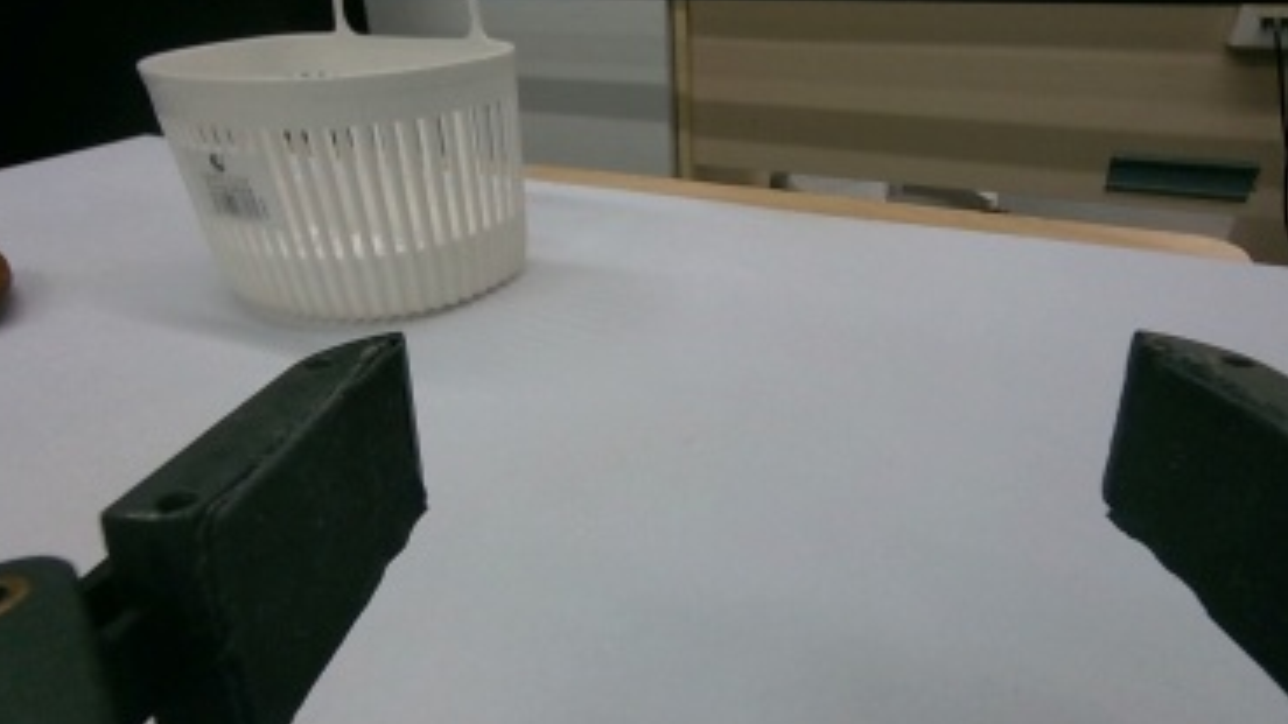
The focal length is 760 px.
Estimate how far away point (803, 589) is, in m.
0.185
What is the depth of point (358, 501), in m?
0.078
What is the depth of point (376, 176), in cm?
29.2
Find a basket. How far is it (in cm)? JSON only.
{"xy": [344, 138], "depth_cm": 27.9}
